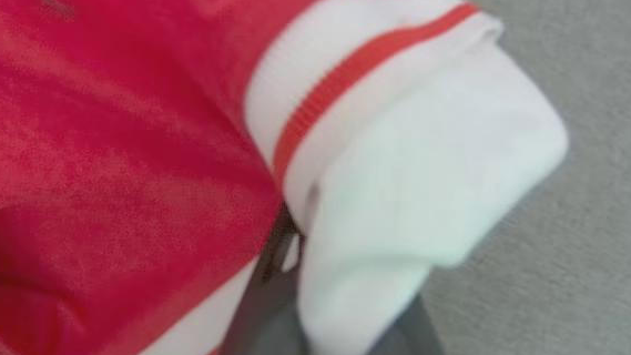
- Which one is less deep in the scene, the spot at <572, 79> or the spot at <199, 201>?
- the spot at <199, 201>
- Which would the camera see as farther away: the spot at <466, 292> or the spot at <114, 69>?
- the spot at <466, 292>
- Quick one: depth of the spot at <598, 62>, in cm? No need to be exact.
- approx. 20 cm
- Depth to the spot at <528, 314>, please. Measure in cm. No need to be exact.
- approx. 19 cm
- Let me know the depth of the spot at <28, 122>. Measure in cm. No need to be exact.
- approx. 12 cm
